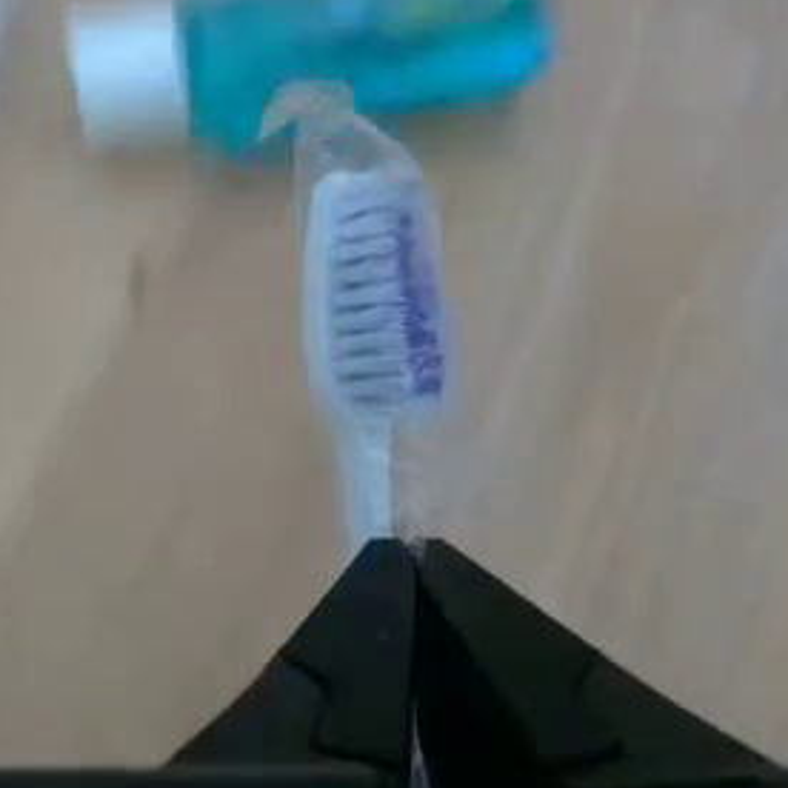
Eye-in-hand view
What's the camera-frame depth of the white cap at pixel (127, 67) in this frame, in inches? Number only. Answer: 6.8
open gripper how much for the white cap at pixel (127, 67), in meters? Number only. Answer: 0.021
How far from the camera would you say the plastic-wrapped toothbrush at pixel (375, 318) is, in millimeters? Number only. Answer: 120
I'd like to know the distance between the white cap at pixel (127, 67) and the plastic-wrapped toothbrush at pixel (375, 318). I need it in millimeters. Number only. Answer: 85
